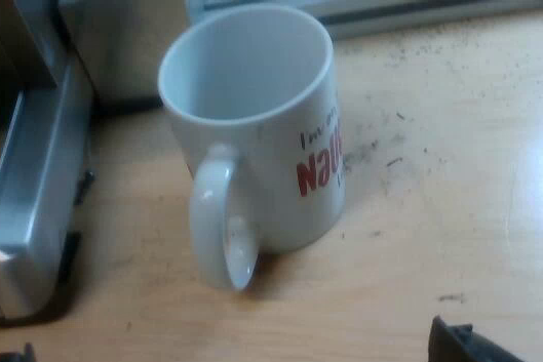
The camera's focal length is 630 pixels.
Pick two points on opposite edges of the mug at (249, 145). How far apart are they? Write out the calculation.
Real size ≈ 7.5 cm
Edges: (185, 160), (339, 126)
Apparent size = sqrt((339 - 185)^2 + (160 - 126)^2) = 158 px
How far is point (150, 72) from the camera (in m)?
0.416
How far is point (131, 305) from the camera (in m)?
0.341
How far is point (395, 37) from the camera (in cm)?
42.5
